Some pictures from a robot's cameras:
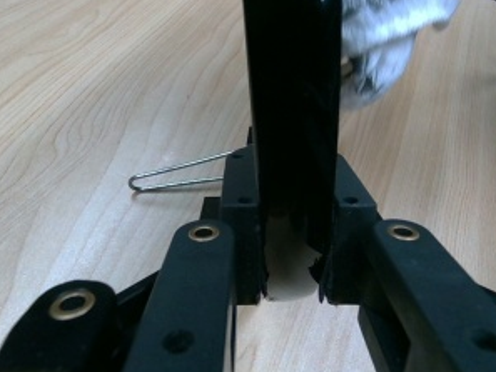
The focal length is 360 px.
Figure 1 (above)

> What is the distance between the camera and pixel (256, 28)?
66 millimetres
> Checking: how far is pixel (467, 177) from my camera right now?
251 millimetres
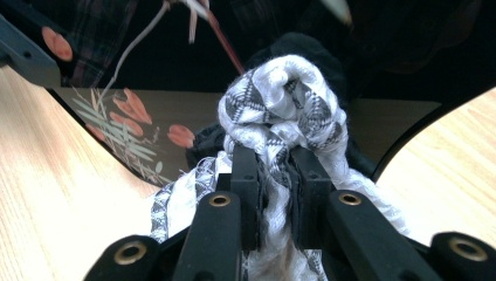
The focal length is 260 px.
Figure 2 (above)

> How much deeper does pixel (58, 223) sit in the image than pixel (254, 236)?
112 millimetres
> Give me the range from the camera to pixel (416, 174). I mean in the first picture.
247 millimetres
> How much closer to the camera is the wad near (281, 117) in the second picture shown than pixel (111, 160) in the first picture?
132 millimetres
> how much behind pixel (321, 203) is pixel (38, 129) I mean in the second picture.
151 millimetres
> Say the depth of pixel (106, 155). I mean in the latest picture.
214 millimetres
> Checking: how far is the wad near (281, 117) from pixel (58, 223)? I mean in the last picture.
194 millimetres
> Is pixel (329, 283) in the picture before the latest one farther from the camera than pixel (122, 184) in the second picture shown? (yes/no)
no
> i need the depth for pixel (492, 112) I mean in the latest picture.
244 millimetres
